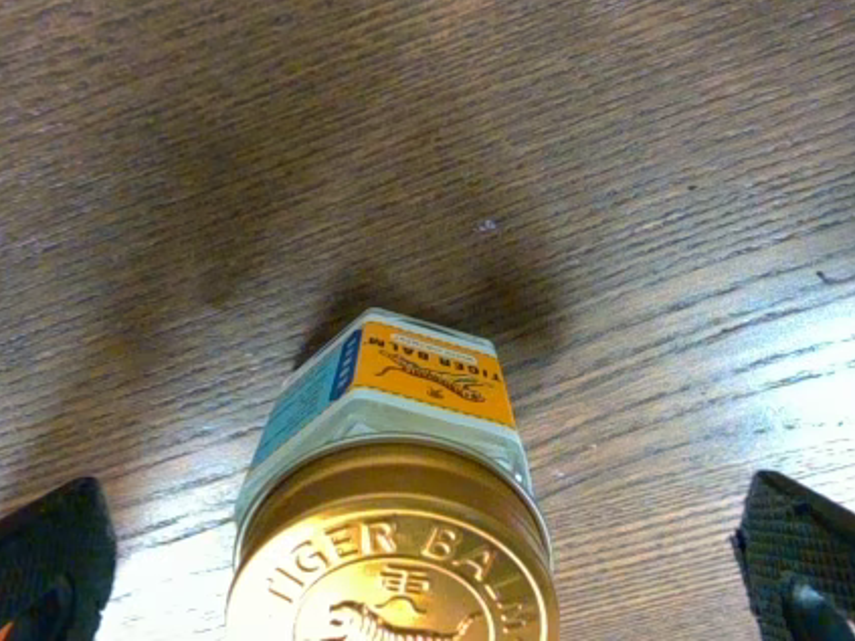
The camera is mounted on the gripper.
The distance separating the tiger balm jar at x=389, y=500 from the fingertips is 2.2 cm.
